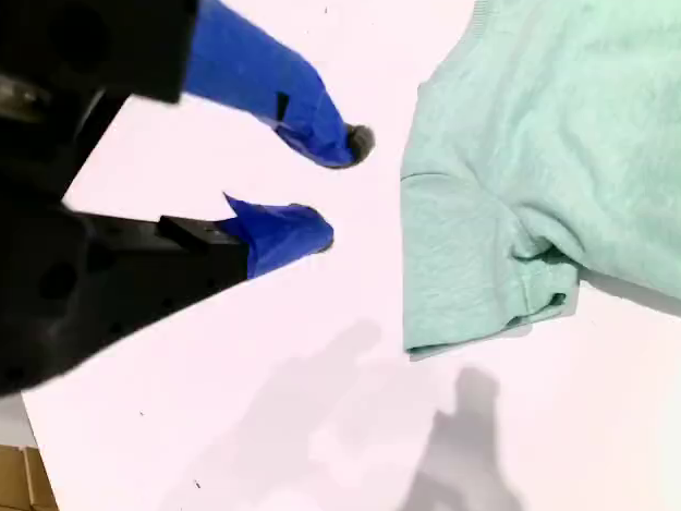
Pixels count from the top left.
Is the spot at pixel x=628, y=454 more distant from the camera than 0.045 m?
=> Yes.
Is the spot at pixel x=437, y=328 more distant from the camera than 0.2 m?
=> No.
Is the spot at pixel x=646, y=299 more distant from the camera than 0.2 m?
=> No.
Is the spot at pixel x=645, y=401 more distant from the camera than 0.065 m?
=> Yes.
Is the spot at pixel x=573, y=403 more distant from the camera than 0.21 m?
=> No.
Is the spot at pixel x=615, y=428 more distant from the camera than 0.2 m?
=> No.
